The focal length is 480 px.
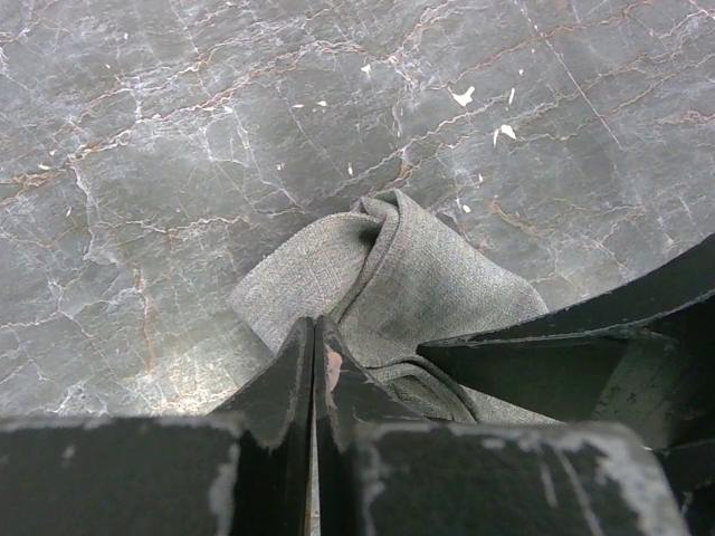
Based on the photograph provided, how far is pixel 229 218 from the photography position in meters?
0.20

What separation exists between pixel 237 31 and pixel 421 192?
0.355 feet

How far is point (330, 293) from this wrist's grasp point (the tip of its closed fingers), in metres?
0.02

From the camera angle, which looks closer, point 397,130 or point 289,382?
point 289,382

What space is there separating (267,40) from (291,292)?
0.12 metres

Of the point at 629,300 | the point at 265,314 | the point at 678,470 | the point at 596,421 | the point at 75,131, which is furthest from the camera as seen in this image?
the point at 75,131

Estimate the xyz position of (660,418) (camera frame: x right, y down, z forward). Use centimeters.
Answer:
(7.9, 3.9, 13.1)

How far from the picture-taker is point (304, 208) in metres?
0.20

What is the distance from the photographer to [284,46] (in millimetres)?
212

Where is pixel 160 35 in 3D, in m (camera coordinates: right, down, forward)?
(-0.086, -0.102, 0.204)

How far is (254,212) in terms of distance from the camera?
200 millimetres

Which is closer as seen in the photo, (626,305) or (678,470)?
(678,470)

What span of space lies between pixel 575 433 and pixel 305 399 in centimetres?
6.0

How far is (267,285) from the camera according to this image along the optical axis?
16.5 cm

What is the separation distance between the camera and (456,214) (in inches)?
8.45

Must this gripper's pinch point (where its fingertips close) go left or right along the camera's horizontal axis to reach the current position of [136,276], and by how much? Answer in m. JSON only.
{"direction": "left", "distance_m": 0.076}

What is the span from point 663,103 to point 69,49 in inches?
10.69

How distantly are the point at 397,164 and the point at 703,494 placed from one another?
0.17m

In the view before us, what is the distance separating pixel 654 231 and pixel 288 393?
0.682ft

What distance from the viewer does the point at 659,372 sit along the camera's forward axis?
0.12 m

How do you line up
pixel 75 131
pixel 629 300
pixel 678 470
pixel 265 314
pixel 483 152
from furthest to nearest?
pixel 483 152 → pixel 75 131 → pixel 265 314 → pixel 629 300 → pixel 678 470

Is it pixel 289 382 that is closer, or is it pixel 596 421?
pixel 289 382

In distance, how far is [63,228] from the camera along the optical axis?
0.612 ft

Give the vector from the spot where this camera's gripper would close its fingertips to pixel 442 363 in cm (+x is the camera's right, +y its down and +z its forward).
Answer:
(4.3, 1.4, 2.2)

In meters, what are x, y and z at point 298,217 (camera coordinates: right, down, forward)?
(-0.025, -0.021, 0.203)

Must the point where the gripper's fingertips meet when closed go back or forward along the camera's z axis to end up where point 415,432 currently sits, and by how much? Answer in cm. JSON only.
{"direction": "back", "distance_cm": 11.5}

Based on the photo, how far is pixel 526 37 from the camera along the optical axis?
0.763 feet
